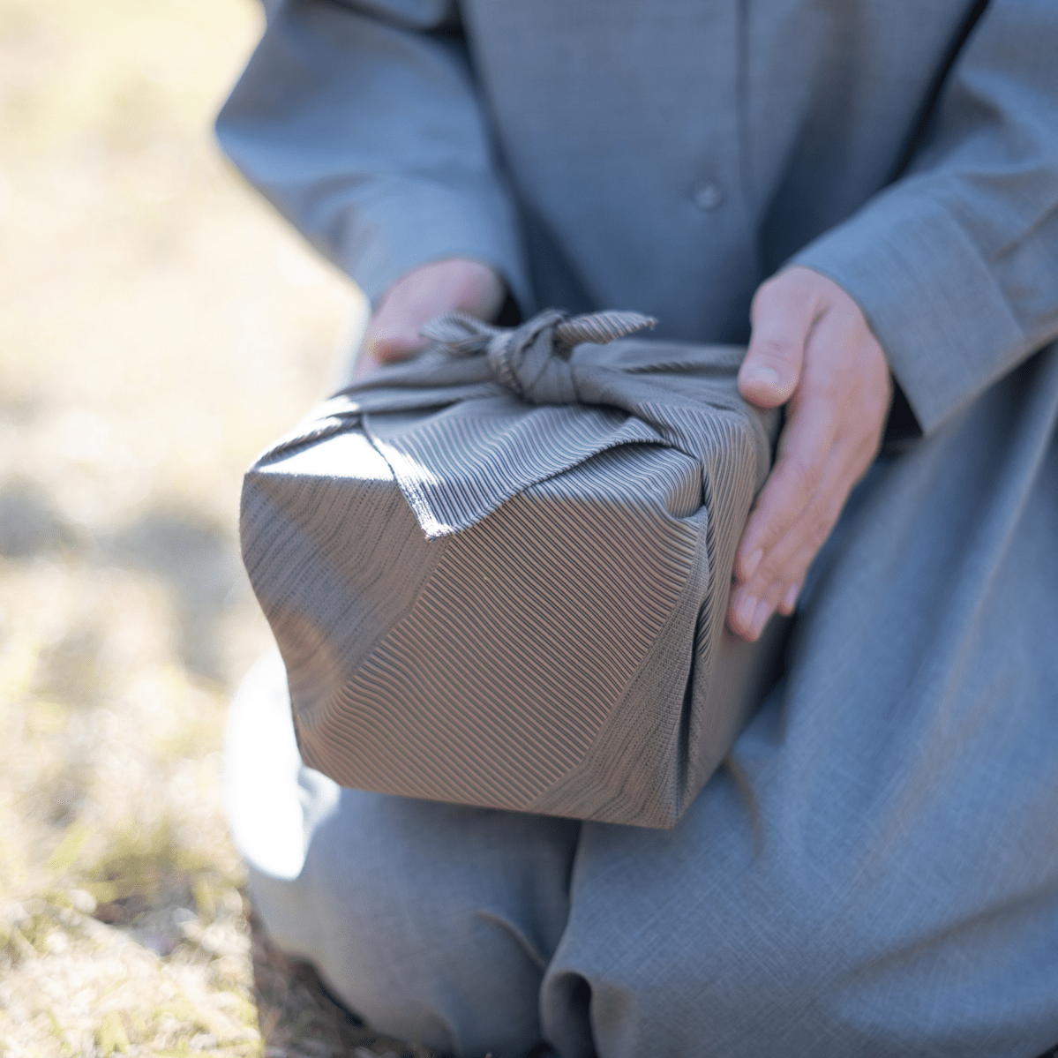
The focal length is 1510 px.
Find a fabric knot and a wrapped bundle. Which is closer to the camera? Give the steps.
Fabric knot: pixel (532, 347), depth ≈ 63.8 cm
Wrapped bundle: pixel (516, 569), depth ≈ 56.9 cm
Comparison: 56.9 < 63.8
Answer: wrapped bundle
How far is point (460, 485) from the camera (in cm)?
55.9
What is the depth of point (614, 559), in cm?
56.0
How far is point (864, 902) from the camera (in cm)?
62.3
